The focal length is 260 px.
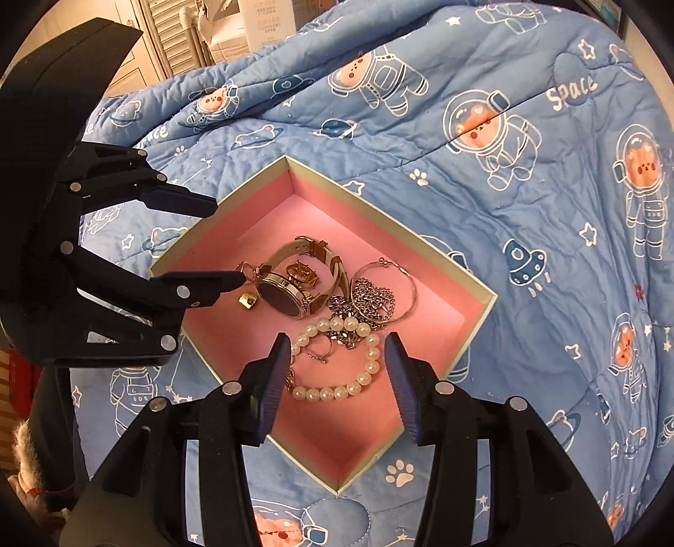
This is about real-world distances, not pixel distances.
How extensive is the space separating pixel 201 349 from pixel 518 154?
0.306 metres

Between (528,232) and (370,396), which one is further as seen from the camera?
(528,232)

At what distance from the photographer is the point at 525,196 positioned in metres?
0.198

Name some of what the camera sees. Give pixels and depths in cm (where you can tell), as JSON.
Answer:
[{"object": "silver chain", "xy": [371, 303]}, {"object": "pink-lined box", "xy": [442, 349], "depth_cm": 17.2}, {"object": "watch", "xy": [286, 294], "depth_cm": 17.2}, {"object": "thin bangle", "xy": [404, 274]}, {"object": "gold ring", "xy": [249, 300]}, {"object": "pearl bracelet", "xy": [337, 391]}]

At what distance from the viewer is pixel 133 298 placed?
0.084m

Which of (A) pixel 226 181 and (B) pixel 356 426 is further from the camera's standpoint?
(A) pixel 226 181

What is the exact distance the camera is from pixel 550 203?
186 mm

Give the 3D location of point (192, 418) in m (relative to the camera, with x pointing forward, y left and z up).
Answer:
(0.064, 0.046, -0.048)

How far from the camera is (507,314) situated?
17.9cm

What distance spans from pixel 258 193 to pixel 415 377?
0.191 m

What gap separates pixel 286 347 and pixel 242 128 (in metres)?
0.319

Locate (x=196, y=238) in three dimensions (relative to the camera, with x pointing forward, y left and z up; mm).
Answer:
(185, 112, 26)

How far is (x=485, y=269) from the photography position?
0.198m

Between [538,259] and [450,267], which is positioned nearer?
[450,267]

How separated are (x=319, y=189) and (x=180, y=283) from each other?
5.41 inches

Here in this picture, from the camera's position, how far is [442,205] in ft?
0.752

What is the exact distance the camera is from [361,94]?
0.760 ft

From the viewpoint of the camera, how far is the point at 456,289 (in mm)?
167
